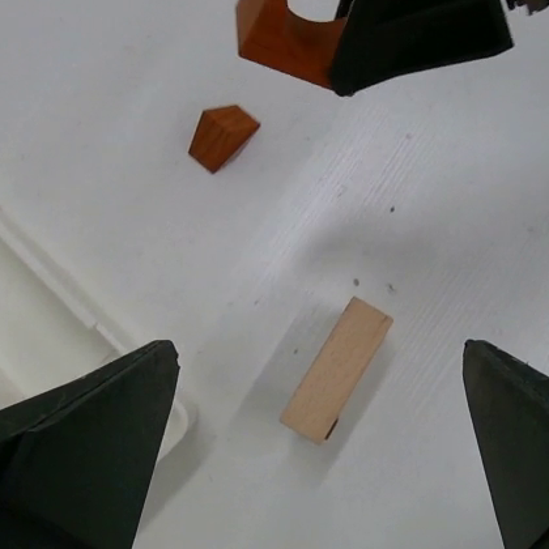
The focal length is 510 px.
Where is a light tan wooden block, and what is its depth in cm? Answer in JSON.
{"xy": [345, 357], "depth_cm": 31.3}
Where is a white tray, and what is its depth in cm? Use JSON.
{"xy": [8, 328], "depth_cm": 39.1}
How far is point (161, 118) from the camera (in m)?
0.426
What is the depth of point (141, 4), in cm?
44.5
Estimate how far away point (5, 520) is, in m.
0.075
